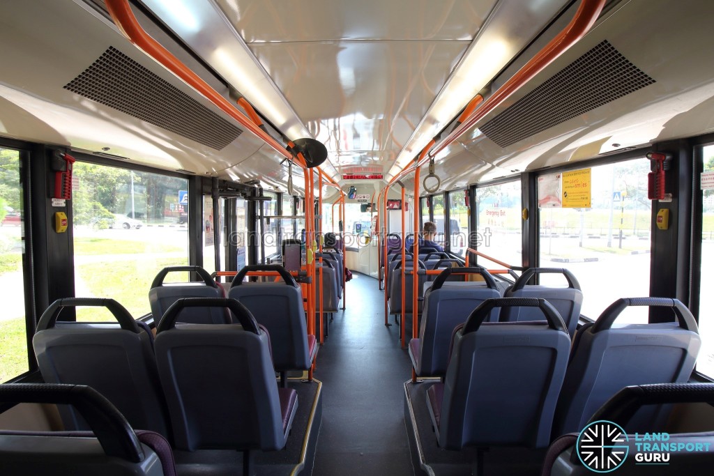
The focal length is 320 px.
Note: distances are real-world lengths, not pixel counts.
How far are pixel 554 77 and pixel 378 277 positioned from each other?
745 cm

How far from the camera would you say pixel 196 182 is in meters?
4.59

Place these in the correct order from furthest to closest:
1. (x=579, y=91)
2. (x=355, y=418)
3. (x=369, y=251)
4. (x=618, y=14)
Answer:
1. (x=369, y=251)
2. (x=355, y=418)
3. (x=579, y=91)
4. (x=618, y=14)

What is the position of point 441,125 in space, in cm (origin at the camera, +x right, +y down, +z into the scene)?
(92, -123, 354)

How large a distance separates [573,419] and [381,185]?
8636mm

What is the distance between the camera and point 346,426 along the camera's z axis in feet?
9.11

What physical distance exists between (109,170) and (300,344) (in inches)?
102

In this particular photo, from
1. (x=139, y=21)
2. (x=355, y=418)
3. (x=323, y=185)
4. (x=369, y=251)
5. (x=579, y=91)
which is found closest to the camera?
(x=139, y=21)

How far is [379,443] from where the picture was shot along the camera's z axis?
257 cm

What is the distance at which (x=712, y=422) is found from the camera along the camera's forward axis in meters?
1.91

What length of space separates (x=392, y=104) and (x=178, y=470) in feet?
10.9

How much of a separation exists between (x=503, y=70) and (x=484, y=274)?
4.92 ft

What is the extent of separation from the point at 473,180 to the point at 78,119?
506cm

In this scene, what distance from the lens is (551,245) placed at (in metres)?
4.20

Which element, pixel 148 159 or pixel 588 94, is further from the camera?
pixel 148 159

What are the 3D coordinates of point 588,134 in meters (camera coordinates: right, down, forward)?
(1.70, -0.76, 2.38)

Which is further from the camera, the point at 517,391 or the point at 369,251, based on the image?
the point at 369,251

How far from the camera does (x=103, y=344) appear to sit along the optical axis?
1544 mm

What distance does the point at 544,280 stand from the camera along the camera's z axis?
452cm

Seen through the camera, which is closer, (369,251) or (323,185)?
(323,185)

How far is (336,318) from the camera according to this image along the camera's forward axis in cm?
598

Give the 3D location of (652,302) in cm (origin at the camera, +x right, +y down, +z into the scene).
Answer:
(142, 31, 156)

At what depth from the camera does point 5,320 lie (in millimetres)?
2342
